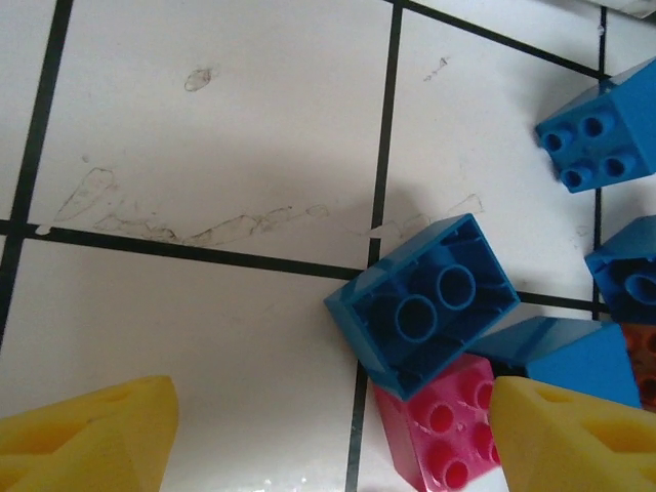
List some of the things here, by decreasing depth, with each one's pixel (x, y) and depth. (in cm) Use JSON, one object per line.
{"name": "blue toy brick", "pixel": [623, 269], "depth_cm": 15.7}
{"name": "orange toy brick", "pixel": [641, 339], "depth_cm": 14.6}
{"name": "blue toy brick", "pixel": [606, 135], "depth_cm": 13.8}
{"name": "blue toy brick", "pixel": [411, 314], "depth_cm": 11.9}
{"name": "blue toy brick", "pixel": [589, 357], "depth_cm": 11.9}
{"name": "pink toy brick", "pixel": [441, 439], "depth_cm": 11.4}

